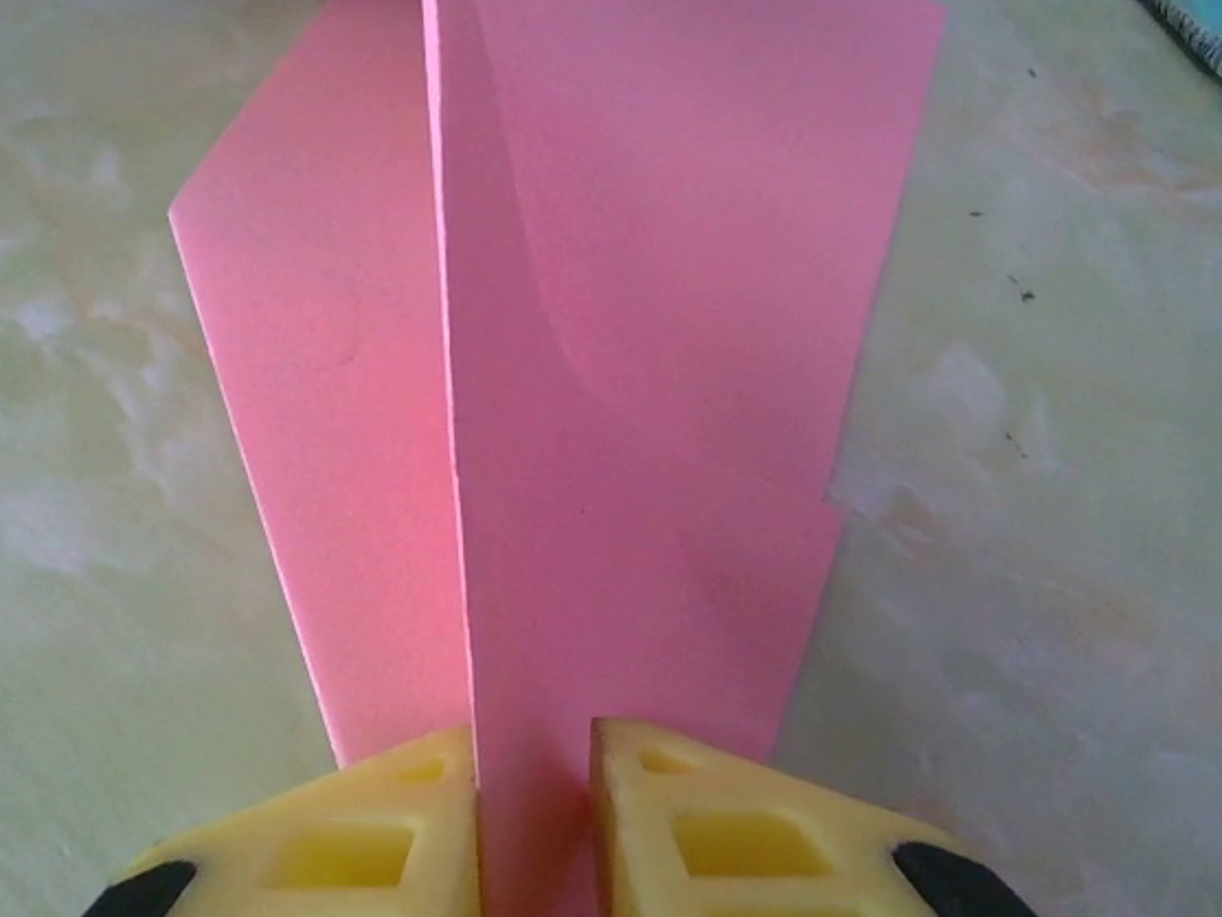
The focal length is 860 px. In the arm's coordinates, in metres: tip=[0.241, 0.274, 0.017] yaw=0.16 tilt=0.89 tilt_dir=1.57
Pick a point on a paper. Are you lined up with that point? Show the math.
Paper: pixel (668, 112)
Spot straight below the gripper: (535, 764)
Offset right in the picture ~ 0.024 m
Offset up in the picture ~ 0.098 m
Picture right, in the arm's axes = (cos(yaw), sin(yaw)) = (cos(0.16), sin(0.16)) = (0.987, 0.159)
Picture up, in the arm's axes = (-sin(yaw), cos(yaw)) = (-0.159, 0.987)
Move = offset right * picture right + offset up * picture up = 0.024 * (0.987, 0.159) + 0.098 * (-0.159, 0.987) = (0.008, 0.101) m
New position = tip + move = (0.241, 0.274) + (0.008, 0.101) = (0.249, 0.375) m
Distance to move = sqrt(0.008**2 + 0.101**2) = 0.101 m
Lined up (within 0.02 m)? 0.101 >= 0.02, so no
